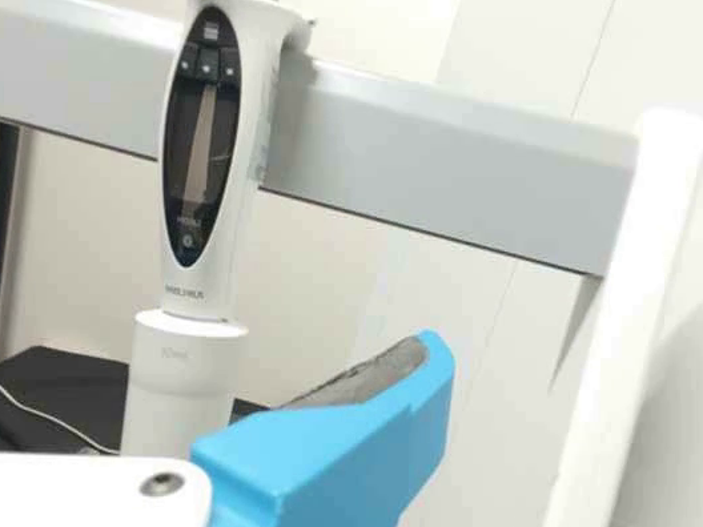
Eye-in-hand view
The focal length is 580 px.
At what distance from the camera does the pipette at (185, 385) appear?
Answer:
18.3 centimeters
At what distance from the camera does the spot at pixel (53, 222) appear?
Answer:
115.5 centimeters
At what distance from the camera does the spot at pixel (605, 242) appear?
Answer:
20.0 centimeters
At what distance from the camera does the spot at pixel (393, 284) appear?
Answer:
47.7 centimeters
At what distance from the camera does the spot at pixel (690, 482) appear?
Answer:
24.3 centimeters
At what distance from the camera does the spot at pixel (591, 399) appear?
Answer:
19.4 centimeters
